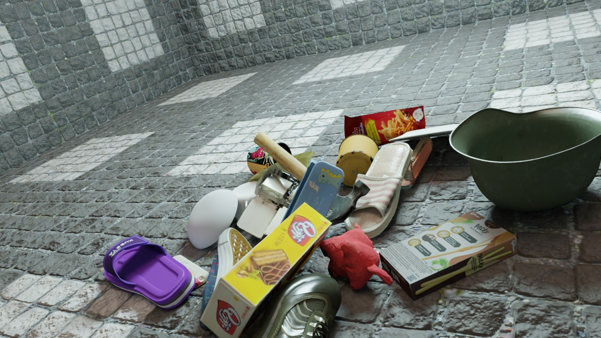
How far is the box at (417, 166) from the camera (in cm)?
99.7
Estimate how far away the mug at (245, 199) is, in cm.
100.6
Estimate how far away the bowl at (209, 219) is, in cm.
96.5
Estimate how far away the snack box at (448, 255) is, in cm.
69.4
